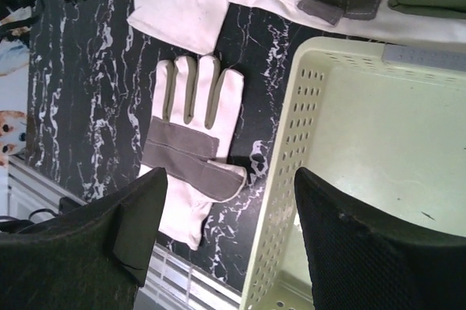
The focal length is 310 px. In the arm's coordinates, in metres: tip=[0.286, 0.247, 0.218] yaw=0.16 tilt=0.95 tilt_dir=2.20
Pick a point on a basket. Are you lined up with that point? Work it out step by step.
Basket: pixel (386, 121)
Where the gripper would land if lowered vertically: (335, 144)
Offset right in the image ≈ 0.048 m
Offset up in the image ≈ 0.025 m
Image right, in the arm's axes = (cos(yaw), sin(yaw)) = (cos(0.16), sin(0.16)) = (0.987, 0.159)
Image up, in the arm's axes = (-sin(yaw), cos(yaw)) = (-0.159, 0.987)
Move = offset right × image right + offset up × image up = 0.048 × (0.987, 0.159) + 0.025 × (-0.159, 0.987) = (0.043, 0.032) m
New position = tip + move = (0.286, 0.247) + (0.043, 0.032) = (0.329, 0.279) m
Length of the move = √(0.043² + 0.032²) = 0.054 m
Lined up (within 0.02 m)? 0.054 ≥ 0.02, so no
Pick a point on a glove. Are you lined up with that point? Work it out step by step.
Glove: pixel (196, 109)
Where the gripper would land if lowered vertically: (335, 144)
Offset right in the image ≈ -0.175 m
Offset up in the image ≈ 0.036 m
Image right, in the arm's axes = (cos(yaw), sin(yaw)) = (cos(0.16), sin(0.16)) = (0.987, 0.159)
Image up, in the arm's axes = (-sin(yaw), cos(yaw)) = (-0.159, 0.987)
Move = offset right × image right + offset up × image up = -0.175 × (0.987, 0.159) + 0.036 × (-0.159, 0.987) = (-0.178, 0.008) m
New position = tip + move = (0.286, 0.247) + (-0.178, 0.008) = (0.108, 0.255) m
Length of the move = √((-0.178)² + 0.008²) = 0.178 m
Lined up (within 0.02 m)? 0.178 ≥ 0.02, so no
